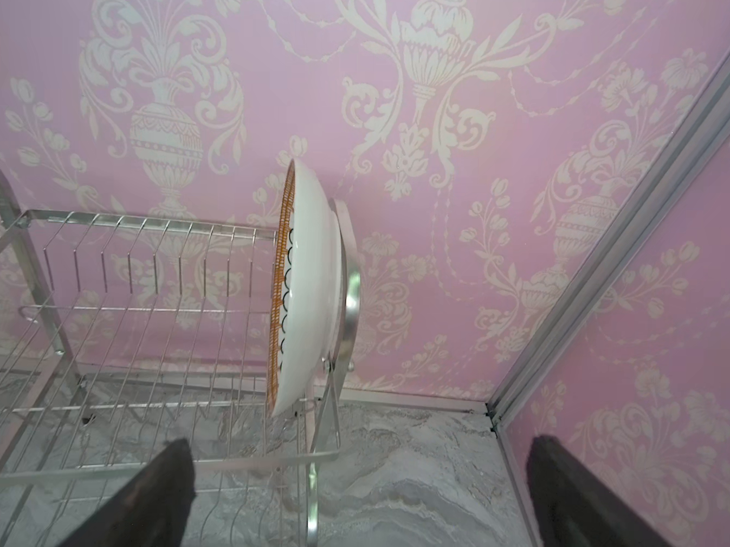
### What distance is pixel [212, 524] from the camera at (meters)?
0.498 m.

### Estimate the camera's range to pixel [292, 433]. [meters]
0.612 m.

### Estimate the camera's range to pixel [463, 67]. [meters]
0.384 m.

### Pixel [17, 38] closer than 0.18 m to the lens?
No.

### What depth would a depth sensor at the camera report for pixel [702, 39] (meters)?
0.378 m.

### Pixel [463, 67] and pixel [212, 524]: distance (meters)?
0.613 m.

